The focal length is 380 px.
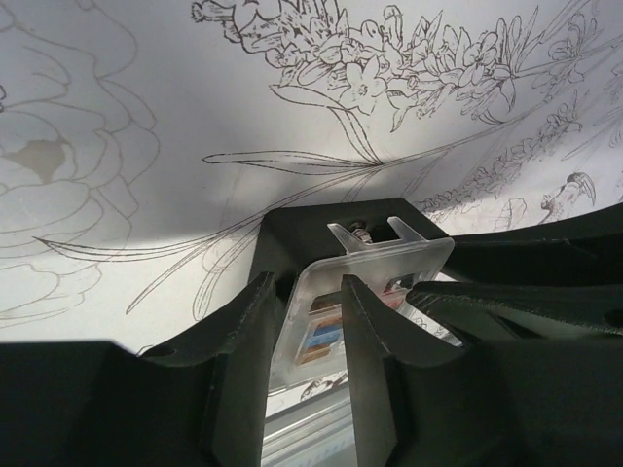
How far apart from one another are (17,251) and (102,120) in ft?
0.16

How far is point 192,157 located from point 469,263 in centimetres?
14.5

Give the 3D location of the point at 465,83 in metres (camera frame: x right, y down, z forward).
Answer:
(0.069, -0.068, 0.169)

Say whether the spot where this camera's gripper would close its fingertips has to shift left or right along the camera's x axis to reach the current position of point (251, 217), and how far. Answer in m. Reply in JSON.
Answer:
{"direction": "left", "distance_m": 0.018}

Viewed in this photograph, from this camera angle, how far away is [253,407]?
10.0 cm

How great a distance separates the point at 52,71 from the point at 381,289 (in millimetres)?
138

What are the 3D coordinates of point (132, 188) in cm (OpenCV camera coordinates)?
(-5.7, -1.5, 12.1)

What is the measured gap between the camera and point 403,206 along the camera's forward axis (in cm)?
18.9

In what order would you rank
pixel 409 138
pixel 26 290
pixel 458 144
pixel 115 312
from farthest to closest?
pixel 458 144
pixel 409 138
pixel 115 312
pixel 26 290

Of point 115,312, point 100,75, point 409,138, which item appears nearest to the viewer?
point 100,75

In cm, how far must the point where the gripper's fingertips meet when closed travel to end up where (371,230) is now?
4.2

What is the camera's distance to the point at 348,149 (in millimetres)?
158

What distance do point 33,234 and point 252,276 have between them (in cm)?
8.3

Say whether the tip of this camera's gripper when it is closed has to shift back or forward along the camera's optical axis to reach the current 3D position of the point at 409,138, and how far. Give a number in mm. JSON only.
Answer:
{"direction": "forward", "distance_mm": 23}

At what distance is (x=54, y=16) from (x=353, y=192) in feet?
0.40

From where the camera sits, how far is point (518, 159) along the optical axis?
235 millimetres

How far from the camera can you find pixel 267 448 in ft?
1.06

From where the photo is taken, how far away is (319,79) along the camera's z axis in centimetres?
13.1

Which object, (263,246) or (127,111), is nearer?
(127,111)

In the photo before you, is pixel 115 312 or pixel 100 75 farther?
pixel 115 312

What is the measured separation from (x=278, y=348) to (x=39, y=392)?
13.4 centimetres

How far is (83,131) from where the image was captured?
10.4 cm

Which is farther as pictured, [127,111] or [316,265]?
[316,265]

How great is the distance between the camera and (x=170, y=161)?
12.2cm

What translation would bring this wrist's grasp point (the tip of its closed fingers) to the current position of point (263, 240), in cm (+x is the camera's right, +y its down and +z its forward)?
(-1.4, -1.6, 0.9)

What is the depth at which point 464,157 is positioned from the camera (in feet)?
0.67

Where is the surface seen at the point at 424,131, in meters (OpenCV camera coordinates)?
(0.052, -0.048, 0.175)
